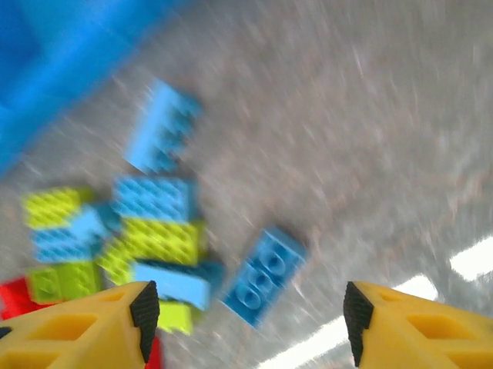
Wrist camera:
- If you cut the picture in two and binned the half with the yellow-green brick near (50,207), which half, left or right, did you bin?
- left
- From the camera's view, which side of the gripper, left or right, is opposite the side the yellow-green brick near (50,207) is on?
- right
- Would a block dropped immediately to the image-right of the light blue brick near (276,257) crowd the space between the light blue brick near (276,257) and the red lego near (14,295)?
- no
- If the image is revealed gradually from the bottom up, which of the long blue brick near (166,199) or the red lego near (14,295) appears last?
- the long blue brick
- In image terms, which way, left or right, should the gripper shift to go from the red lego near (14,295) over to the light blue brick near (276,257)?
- right
